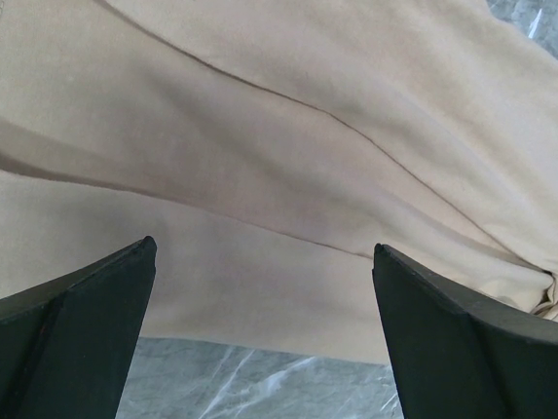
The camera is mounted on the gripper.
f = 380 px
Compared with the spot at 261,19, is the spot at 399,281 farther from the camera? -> no
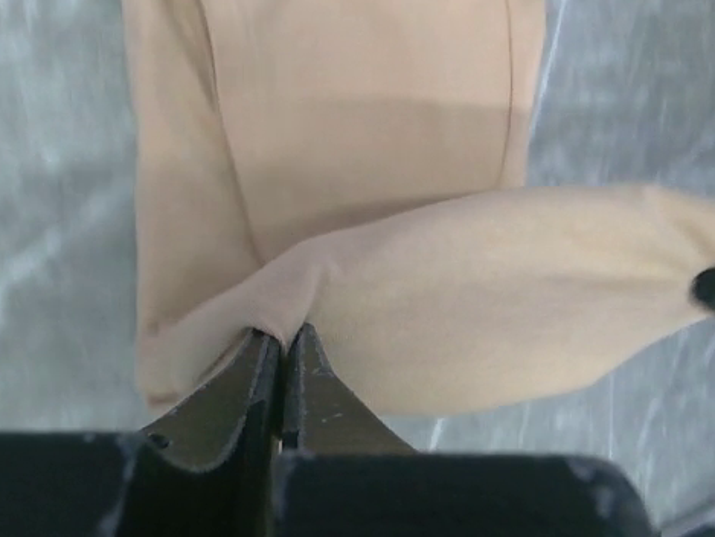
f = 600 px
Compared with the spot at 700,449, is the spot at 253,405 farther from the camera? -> no
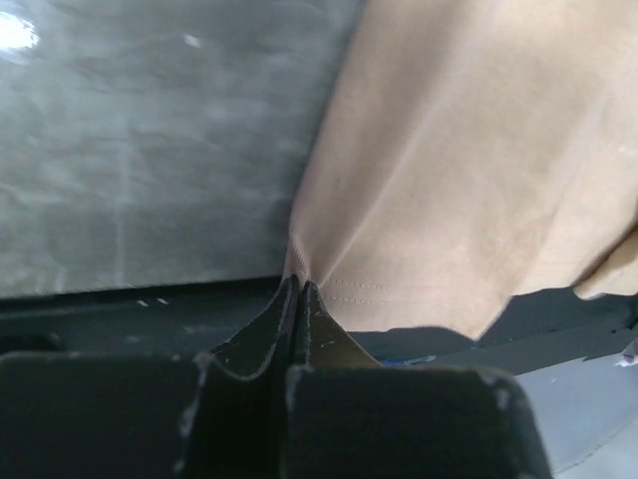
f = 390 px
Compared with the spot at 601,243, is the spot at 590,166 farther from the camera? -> no
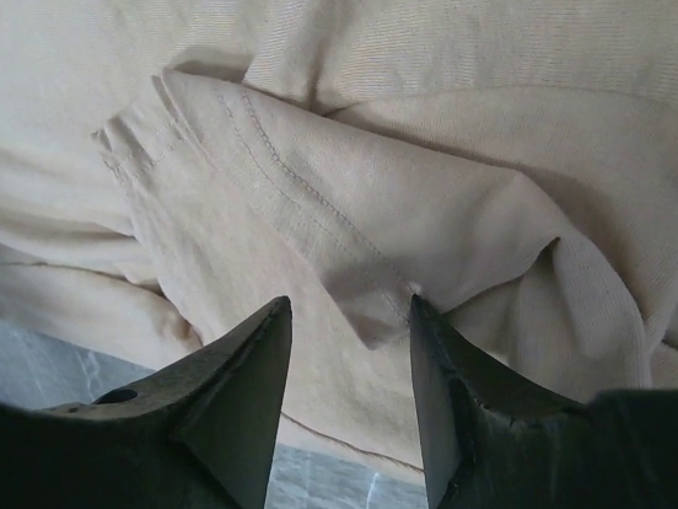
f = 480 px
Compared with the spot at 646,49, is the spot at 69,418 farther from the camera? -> no
